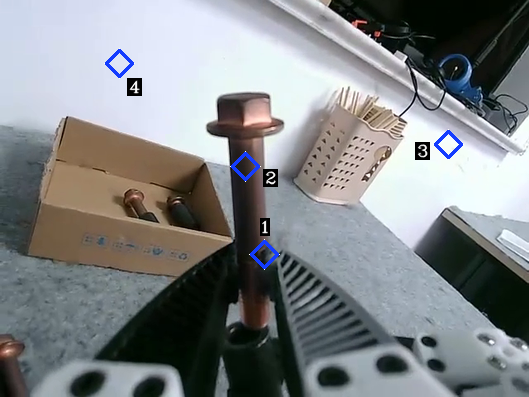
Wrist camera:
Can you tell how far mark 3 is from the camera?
0.935 meters

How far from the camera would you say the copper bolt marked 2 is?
0.103 meters

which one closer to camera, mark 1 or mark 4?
Mark 1

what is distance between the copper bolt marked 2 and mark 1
0.030 meters

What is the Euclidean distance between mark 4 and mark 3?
0.804 meters

